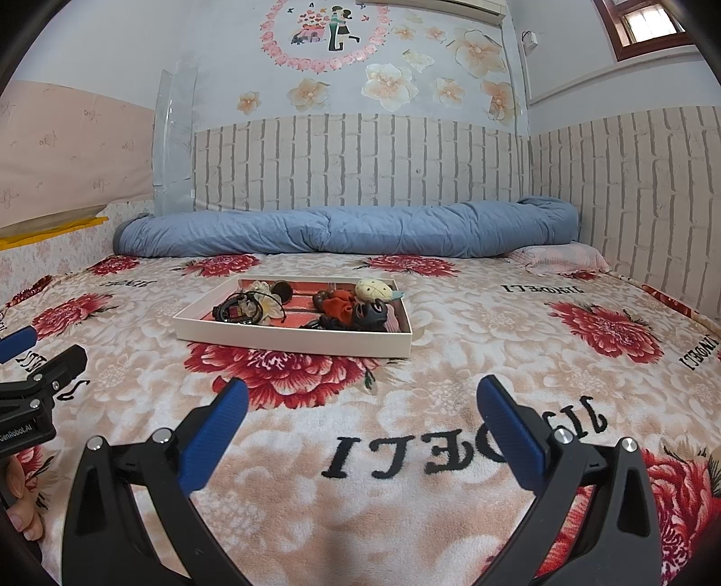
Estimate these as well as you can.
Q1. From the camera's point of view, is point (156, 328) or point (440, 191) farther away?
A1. Point (440, 191), it's more distant.

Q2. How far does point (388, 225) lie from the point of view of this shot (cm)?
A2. Approximately 92.5 cm.

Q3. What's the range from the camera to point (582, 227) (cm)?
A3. Approximately 87.3 cm.

